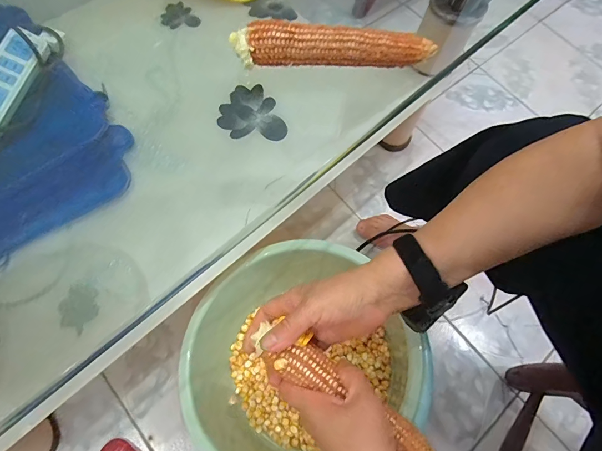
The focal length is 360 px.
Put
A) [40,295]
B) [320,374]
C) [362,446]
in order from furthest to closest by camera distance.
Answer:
[40,295], [320,374], [362,446]

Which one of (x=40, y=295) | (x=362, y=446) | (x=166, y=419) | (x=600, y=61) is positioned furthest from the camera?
(x=600, y=61)

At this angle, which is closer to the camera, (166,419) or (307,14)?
(166,419)

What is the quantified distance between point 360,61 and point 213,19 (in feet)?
1.54

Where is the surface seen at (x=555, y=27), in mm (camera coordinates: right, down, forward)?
(836, -653, 1179)

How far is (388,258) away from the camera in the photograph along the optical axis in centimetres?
32.6

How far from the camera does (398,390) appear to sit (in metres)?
0.55

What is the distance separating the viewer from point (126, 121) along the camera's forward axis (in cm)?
61.5

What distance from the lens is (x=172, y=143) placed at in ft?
1.97

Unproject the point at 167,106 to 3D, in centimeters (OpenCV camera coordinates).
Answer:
(-23.3, -20.8, 62.5)

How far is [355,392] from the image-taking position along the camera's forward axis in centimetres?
32.4

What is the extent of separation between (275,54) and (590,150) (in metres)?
0.30

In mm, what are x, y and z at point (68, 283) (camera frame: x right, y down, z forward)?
(-337, 84, 520)

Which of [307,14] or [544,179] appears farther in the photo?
[307,14]

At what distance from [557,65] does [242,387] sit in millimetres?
1276

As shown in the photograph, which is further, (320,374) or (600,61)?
(600,61)

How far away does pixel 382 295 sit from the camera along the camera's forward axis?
32.2 centimetres

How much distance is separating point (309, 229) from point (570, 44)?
1084 mm

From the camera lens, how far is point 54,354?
19.40 inches

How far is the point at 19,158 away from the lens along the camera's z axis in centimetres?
54.5

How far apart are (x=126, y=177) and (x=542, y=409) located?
35.72 inches

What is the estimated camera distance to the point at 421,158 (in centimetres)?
91.0
